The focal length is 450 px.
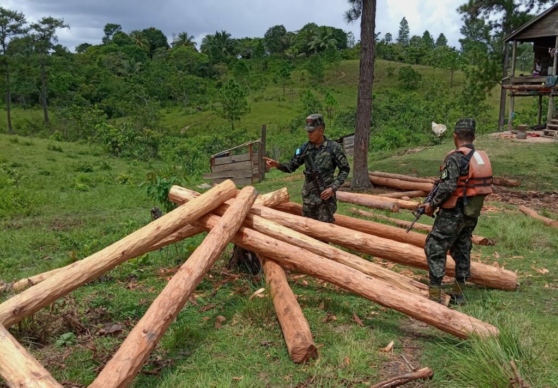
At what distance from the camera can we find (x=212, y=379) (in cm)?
332

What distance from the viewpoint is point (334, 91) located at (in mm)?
45250

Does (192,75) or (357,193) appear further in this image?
(192,75)

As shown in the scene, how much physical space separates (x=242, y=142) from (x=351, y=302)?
22.7 metres

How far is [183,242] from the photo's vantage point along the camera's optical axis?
716 cm

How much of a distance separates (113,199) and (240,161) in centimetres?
485

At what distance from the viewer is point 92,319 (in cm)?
440

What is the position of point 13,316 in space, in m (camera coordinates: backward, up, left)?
(-3.69, -1.02, 2.20)

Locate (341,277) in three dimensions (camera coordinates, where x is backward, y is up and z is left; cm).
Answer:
(-422, -79, -60)

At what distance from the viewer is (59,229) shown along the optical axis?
955 cm

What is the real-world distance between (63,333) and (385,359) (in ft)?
9.51

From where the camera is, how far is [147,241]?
4.61m

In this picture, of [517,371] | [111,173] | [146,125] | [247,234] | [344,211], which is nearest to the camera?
[517,371]

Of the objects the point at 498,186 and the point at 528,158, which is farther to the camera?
the point at 528,158

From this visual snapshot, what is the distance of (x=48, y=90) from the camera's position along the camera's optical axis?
1860 inches

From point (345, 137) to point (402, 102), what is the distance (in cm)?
1789

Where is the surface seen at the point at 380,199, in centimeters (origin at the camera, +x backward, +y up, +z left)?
(-936, -12, -214)

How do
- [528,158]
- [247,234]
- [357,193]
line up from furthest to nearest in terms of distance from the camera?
[528,158]
[357,193]
[247,234]

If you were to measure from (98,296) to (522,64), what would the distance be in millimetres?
71153

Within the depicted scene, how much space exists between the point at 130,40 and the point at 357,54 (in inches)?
1564

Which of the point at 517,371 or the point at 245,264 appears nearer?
the point at 517,371

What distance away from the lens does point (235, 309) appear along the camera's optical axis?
4.51 metres

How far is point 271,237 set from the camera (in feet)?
16.1
